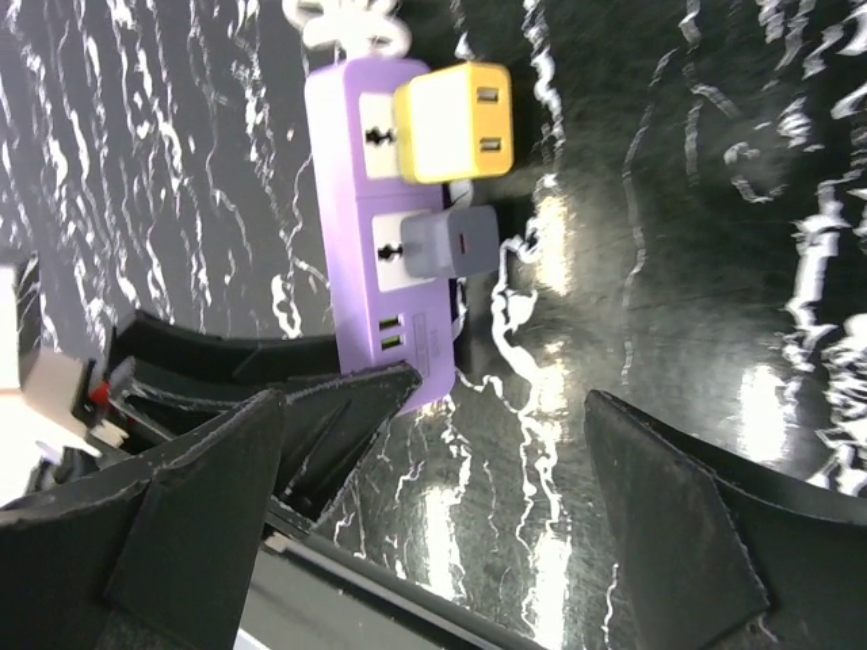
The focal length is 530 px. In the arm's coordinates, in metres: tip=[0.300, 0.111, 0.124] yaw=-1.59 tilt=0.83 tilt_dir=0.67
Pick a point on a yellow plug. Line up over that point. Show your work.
Yellow plug: at (454, 121)
Where the gripper would land: (578, 317)
Gap right in the image ≈ -0.038 m
Gap up in the image ≈ 0.081 m
Image right, in the arm's axes = (cos(yaw), sin(yaw)) = (cos(-1.59), sin(-1.59)) = (-0.019, -1.000)
Image up, in the arm's axes = (-sin(yaw), cos(yaw)) = (1.000, -0.019)
Move = gap right × image right + gap up × image up = -0.038 × (-0.019, -1.000) + 0.081 × (1.000, -0.019) = (0.082, 0.036) m
New position = tip + move = (0.300, 0.111) + (0.082, 0.036) = (0.382, 0.147) m
Length of the move = √(0.082² + 0.036²) = 0.090 m
Lined up before the move (within 0.02 m)? 0.090 ≥ 0.02, so no
